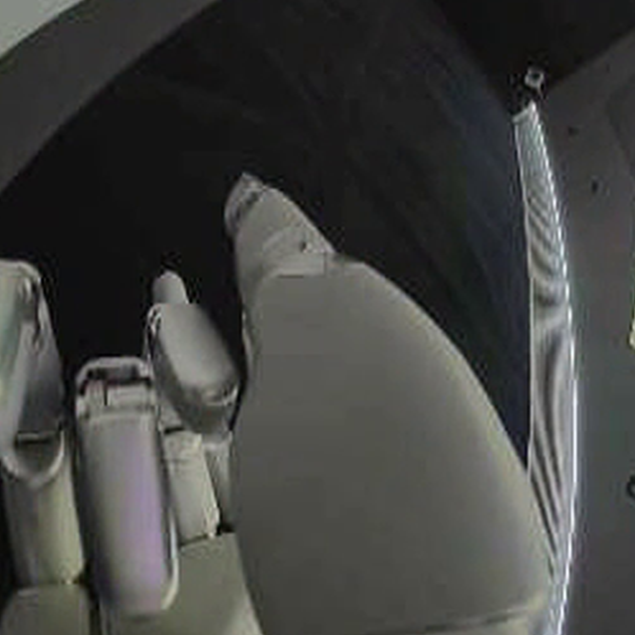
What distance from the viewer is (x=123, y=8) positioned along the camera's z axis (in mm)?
222

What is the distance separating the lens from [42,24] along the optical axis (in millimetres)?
142

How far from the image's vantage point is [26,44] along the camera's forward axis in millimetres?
140

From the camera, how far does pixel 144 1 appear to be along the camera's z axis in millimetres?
244

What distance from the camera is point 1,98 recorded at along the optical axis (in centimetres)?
14.5

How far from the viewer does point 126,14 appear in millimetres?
231

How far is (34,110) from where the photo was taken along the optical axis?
19.1 cm

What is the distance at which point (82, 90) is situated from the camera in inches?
9.76

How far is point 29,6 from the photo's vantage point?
4.79 inches
